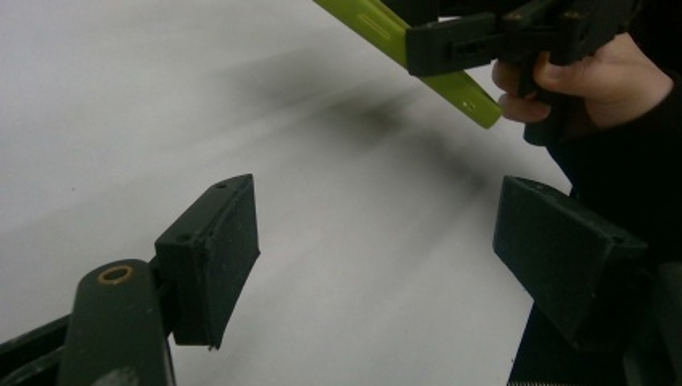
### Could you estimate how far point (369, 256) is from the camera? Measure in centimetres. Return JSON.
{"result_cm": 21.0}

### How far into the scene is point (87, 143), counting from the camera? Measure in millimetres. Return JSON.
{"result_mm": 165}

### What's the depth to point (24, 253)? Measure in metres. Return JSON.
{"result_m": 0.134}

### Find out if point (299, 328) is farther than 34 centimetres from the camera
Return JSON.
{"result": false}

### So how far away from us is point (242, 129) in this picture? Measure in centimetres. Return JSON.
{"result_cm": 21.1}

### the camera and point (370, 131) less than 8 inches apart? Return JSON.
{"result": false}

